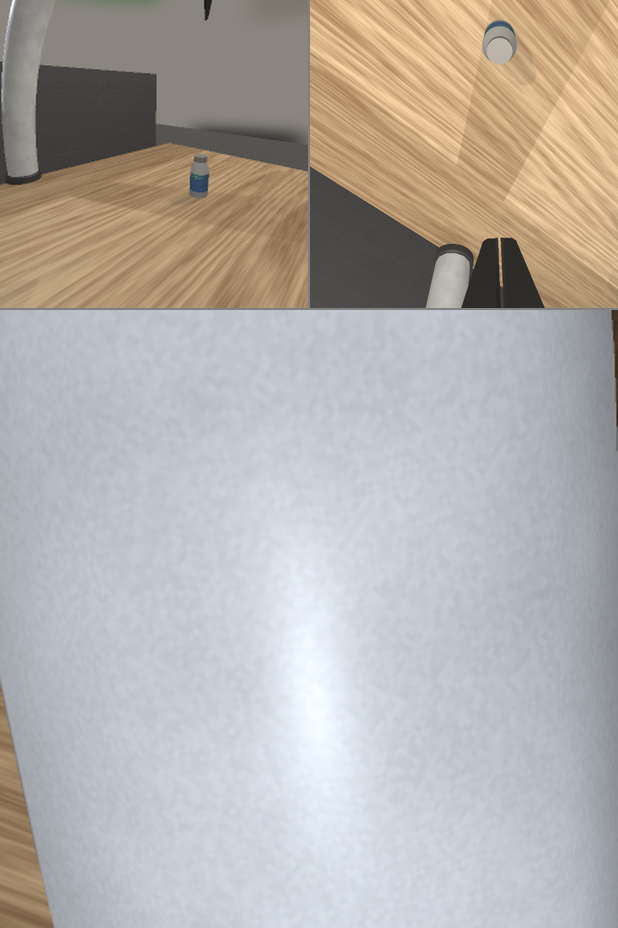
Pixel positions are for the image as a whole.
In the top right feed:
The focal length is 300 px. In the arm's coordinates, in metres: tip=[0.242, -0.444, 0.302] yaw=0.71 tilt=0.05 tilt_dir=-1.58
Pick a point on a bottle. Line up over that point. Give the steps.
Bottle: pixel (499, 42)
Going straight down, the gripper lands at: (499, 57)
Offset right in the image ~ 0.001 m
Offset up in the image ~ 0.016 m
Image right, in the arm's axes = (cos(yaw), sin(yaw)) = (cos(0.71), sin(0.71)) = (0.758, 0.652)
Image up, in the arm's axes = (-sin(yaw), cos(yaw)) = (-0.652, 0.758)
Move = offset right * image right + offset up * image up = 0.001 * (0.758, 0.652) + 0.016 * (-0.652, 0.758) = (-0.010, 0.013) m
Target = tip + move = (0.242, -0.444) + (-0.010, 0.013) = (0.232, -0.431) m
Length of the move = sqrt((-0.010)**2 + 0.013**2) = 0.016 m
Already lined up (within 0.02 m)? 0.016 < 0.02, so yes
